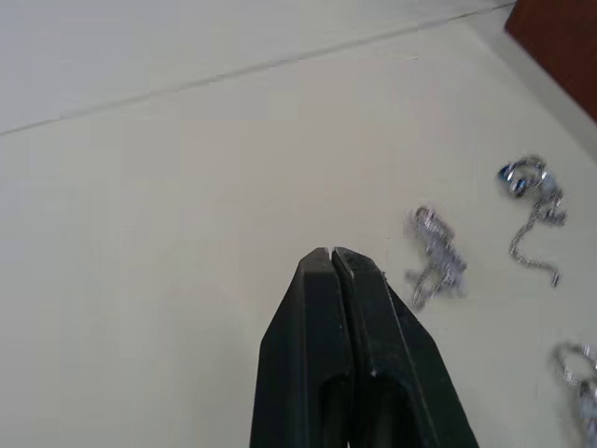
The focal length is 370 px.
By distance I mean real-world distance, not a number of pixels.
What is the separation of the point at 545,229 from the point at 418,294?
0.273 feet

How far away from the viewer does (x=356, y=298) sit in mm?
69

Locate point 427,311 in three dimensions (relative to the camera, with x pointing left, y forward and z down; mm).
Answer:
(-61, 171, 41)

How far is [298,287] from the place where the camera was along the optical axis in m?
0.074

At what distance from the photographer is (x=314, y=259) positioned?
8.3cm

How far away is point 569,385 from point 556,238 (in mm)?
74

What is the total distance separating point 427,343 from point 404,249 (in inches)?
5.11

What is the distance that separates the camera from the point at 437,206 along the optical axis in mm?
204

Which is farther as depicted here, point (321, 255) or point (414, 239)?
point (414, 239)

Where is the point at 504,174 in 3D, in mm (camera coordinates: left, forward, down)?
(-121, 214, -29)

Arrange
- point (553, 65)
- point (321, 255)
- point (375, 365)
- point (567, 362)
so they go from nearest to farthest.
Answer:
point (375, 365) < point (321, 255) < point (567, 362) < point (553, 65)

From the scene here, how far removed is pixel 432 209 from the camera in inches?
7.98

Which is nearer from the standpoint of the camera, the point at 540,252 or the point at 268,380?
the point at 268,380

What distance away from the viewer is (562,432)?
0.147 meters

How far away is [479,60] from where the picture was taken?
279 millimetres

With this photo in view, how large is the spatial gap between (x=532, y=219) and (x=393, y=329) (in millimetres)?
175

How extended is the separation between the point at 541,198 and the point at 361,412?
0.197m

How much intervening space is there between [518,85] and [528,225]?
127mm

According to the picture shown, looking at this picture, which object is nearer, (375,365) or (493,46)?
(375,365)

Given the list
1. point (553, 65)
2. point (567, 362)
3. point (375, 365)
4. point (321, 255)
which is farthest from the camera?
point (553, 65)

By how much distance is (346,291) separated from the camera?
7.4 centimetres

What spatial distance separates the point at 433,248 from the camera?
0.615 feet

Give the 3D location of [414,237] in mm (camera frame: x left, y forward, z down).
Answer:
(-62, 195, 7)
